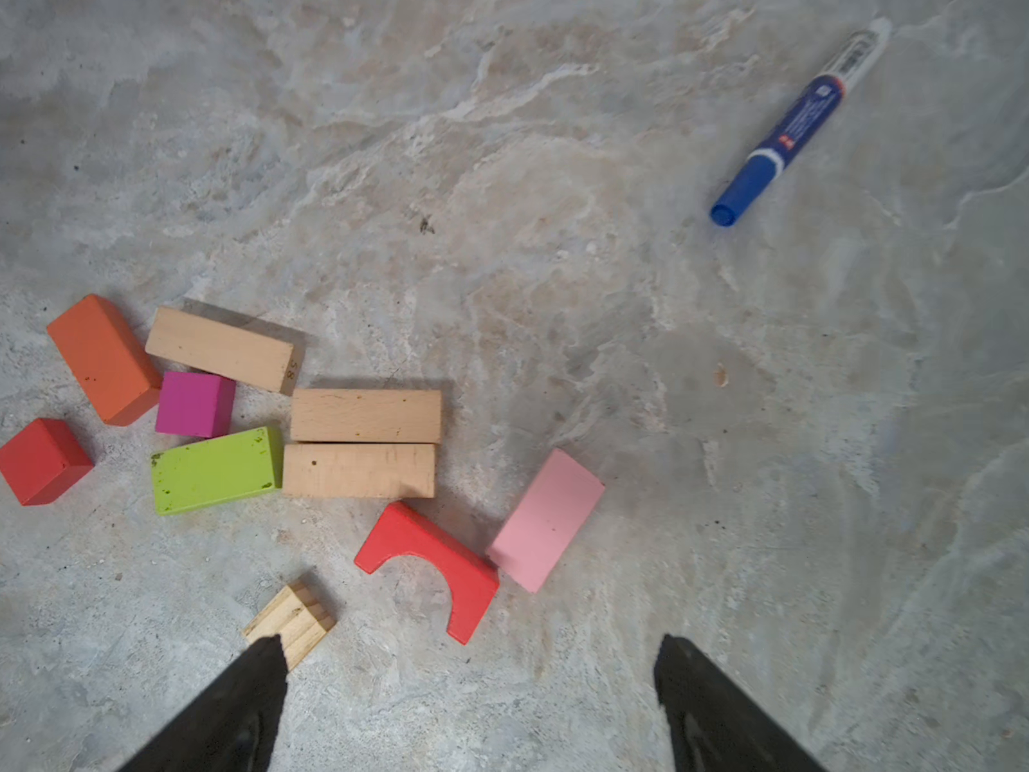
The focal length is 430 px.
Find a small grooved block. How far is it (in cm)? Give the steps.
Location: (294, 613)
Endpoints: (267, 604), (314, 648)
Size in pixels = sqrt((314 - 267)^2 + (648 - 604)^2) = 64 px
Actual size ≈ 3.0 cm
Distance from the camera = focal length * actual size / size in pixels = 430 * 3.0 / 64 = 20.2 cm
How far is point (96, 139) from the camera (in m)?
0.253
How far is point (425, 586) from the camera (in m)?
0.221
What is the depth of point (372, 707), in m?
0.214
